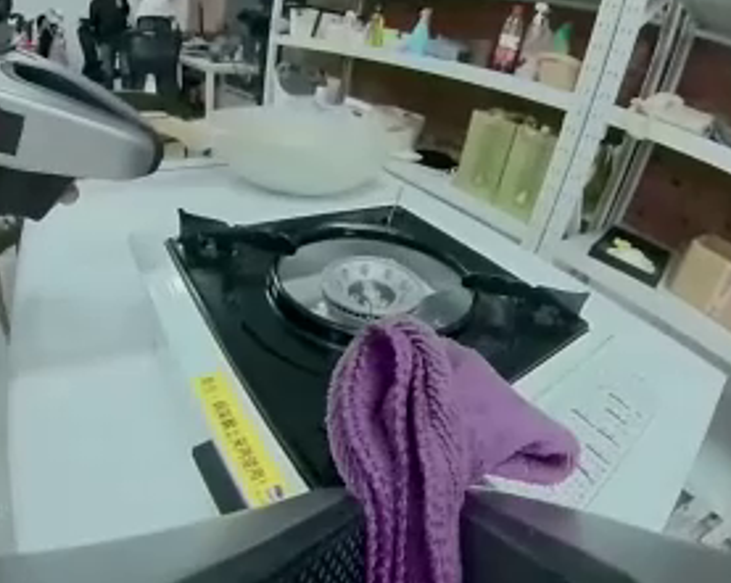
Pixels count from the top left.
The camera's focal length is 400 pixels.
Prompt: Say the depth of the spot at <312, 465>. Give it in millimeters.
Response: About 143 mm

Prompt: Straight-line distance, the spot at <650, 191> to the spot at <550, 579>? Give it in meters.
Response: About 1.776 m

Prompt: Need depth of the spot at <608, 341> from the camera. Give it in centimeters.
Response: About 23.7 cm

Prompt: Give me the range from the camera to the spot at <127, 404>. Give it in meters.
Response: About 0.250 m

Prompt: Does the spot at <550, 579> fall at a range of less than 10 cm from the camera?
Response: Yes

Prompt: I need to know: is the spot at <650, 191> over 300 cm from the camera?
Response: No

